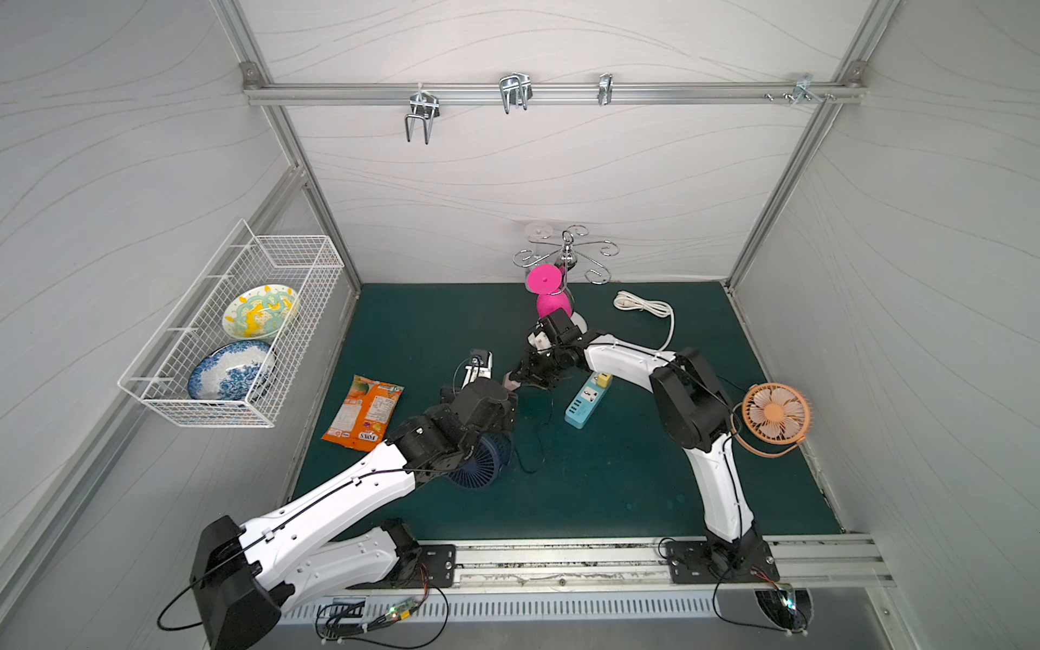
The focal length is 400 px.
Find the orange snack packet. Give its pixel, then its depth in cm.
(366, 409), 93.5 cm
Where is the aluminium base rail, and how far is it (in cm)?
(483, 564), 76.4 cm
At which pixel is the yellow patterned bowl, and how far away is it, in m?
(259, 312), 0.716 m
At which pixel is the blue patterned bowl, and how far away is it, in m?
(234, 370), 0.642 m
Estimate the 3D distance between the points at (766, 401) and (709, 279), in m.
0.503
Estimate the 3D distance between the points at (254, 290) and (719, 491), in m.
0.853
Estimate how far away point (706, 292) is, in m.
1.223
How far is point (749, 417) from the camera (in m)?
0.909
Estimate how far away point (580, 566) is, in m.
0.762
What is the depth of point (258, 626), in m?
0.421
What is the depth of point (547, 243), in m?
0.942
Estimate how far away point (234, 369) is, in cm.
64.2
